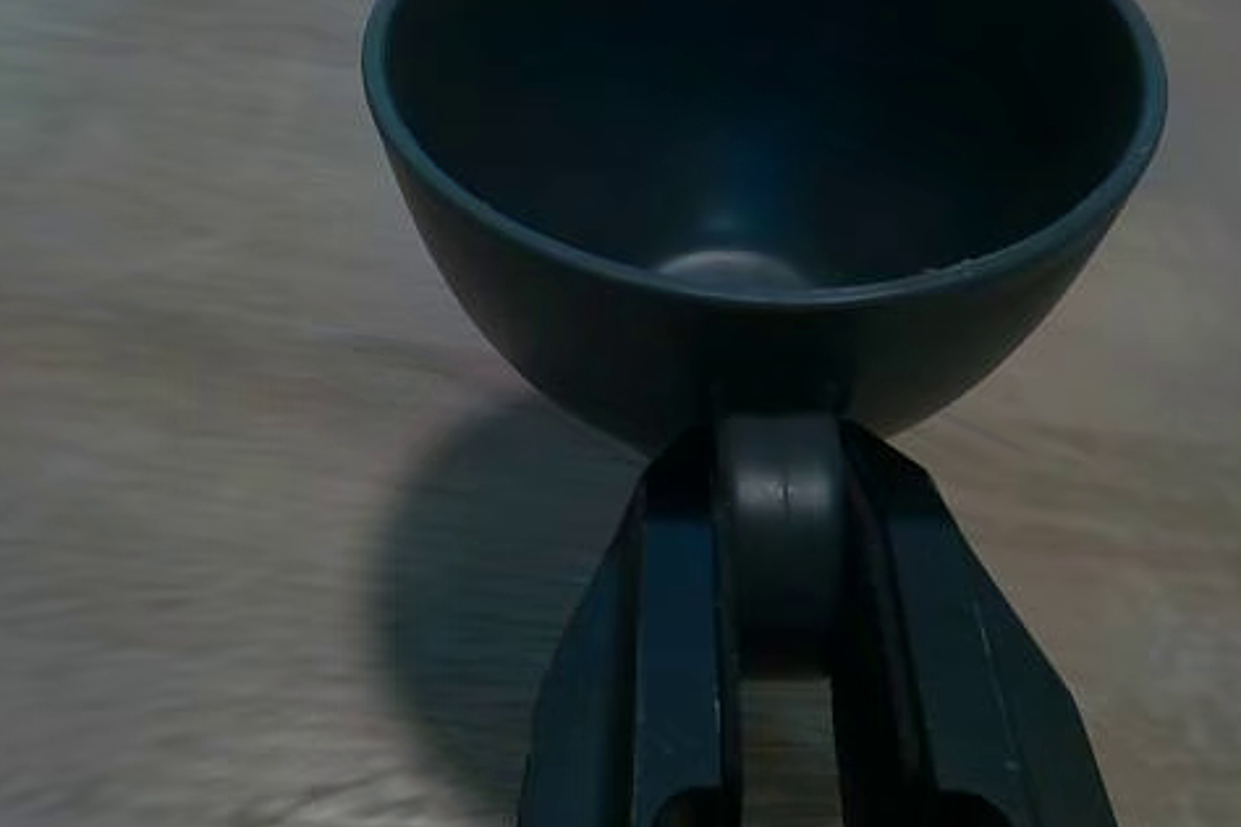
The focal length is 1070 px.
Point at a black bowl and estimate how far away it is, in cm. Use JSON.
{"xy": [755, 132], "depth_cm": 17.1}
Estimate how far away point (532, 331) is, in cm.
10.6
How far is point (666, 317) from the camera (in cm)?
9.4
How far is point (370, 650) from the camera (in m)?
0.171
